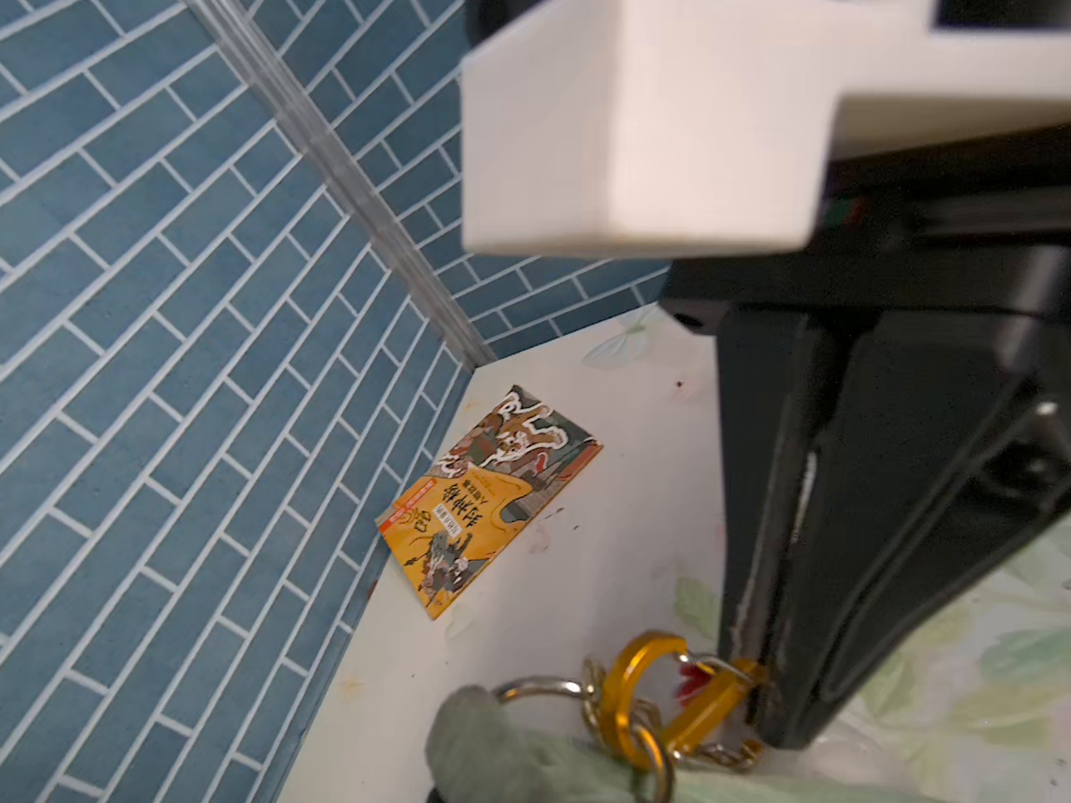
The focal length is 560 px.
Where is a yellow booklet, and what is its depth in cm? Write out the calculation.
Location: (526, 450)
Endpoints: (405, 570), (558, 413)
Size in pixels = √((558 - 405)² + (570 - 413)²) = 219 px
Actual size ≈ 22.8 cm
Depth = focal length × actual size / size in pixels = 560 × 22.8 / 219 = 58.3 cm
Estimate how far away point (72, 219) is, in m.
0.489
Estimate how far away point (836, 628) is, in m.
0.101
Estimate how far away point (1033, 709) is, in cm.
25.7
